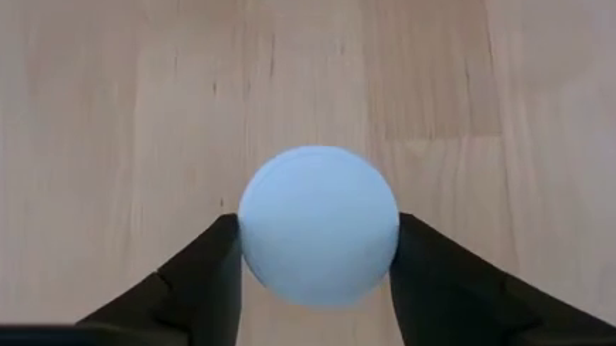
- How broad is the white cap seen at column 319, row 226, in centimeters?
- about 3.4 centimeters
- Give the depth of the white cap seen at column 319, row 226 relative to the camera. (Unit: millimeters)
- about 97 millimeters
